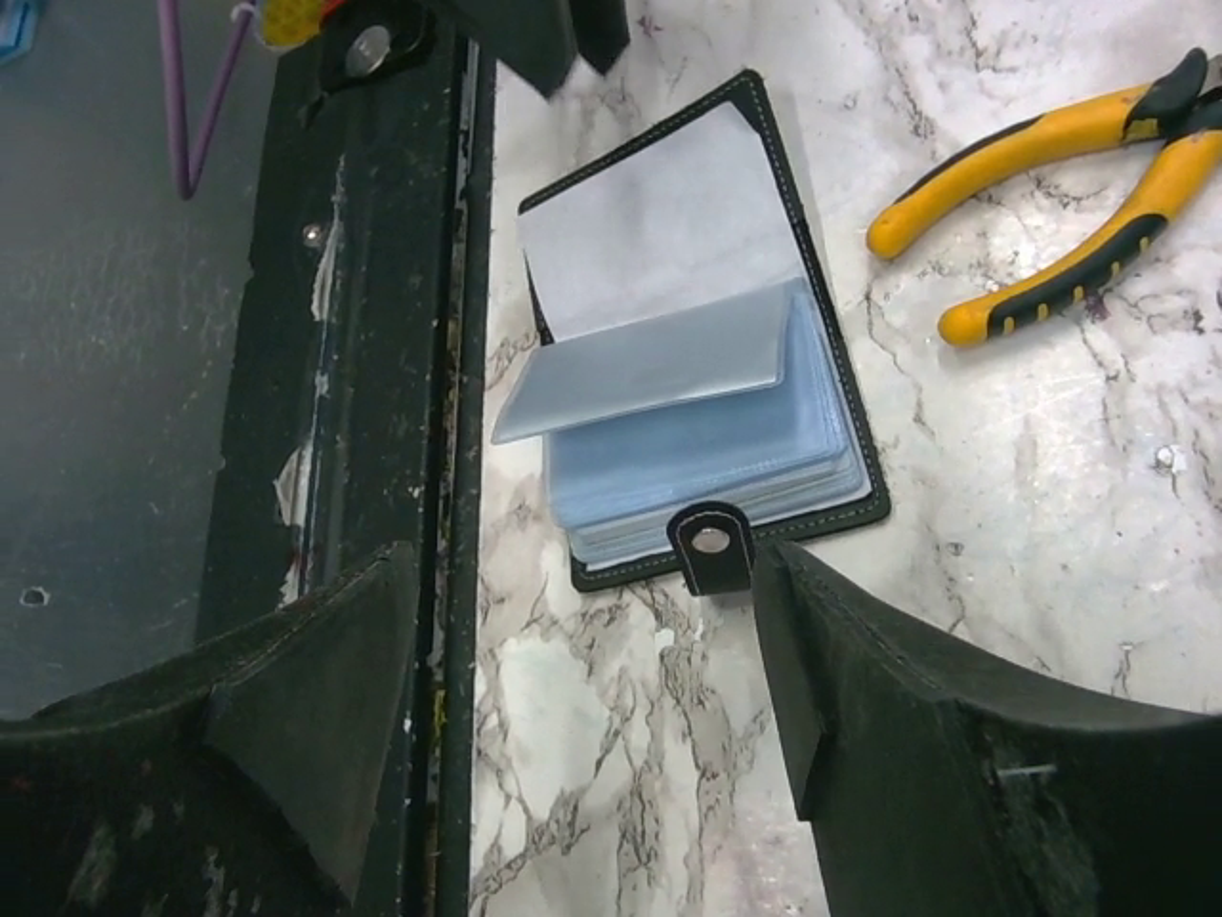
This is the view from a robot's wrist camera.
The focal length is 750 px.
camera depth of the yellow-handled pliers @ column 1177, row 109 (m): 0.198
object width the card holder @ column 690, row 396 (m): 0.110
